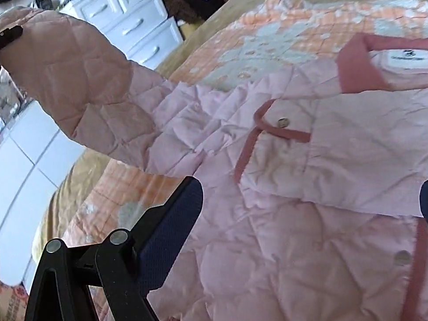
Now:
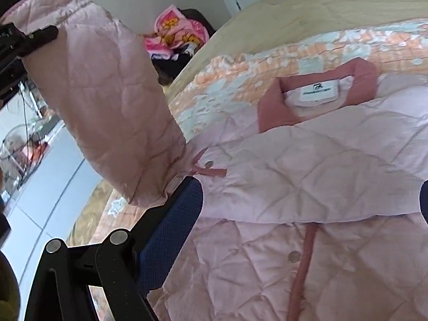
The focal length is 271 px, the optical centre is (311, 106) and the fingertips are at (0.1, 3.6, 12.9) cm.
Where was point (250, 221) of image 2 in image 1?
[346, 208]
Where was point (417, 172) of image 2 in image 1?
out of view
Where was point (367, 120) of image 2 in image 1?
out of view
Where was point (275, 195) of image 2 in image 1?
[388, 177]
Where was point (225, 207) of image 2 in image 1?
[313, 185]
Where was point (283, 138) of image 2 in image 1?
[386, 106]
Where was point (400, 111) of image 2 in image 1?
out of view
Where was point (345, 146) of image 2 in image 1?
out of view
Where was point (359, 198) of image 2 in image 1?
out of view
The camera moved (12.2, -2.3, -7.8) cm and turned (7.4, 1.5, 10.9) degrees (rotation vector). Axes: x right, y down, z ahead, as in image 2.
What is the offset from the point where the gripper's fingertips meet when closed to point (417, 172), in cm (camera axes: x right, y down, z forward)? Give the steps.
Match in image 1: out of view, so can't triangulate
Depth ≈ 26.7 cm
Right of the camera ≈ 11.3 cm
Down from the camera ≈ 7.1 cm
Offset = (right, down, depth) - fingertips = (11.3, 7.1, 26.7) - (0.1, 3.6, 12.9) = (11.2, 3.5, 13.8) cm
Between the fingers? no
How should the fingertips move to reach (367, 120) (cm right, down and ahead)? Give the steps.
Match in image 1: out of view, so can't triangulate
Depth ≈ 35.0 cm
Right of the camera = (x - centre x) × depth / focal length = (367 - 311) × 35.0 / 271 = 7.2 cm
Down from the camera = (y - centre y) × depth / focal length = (120 - 106) × 35.0 / 271 = 1.8 cm
Offset = (right, down, depth) - fingertips = (7.2, 1.8, 35.0) - (0.1, 3.6, 12.9) = (7.1, -1.8, 22.1) cm
Between the fingers? no
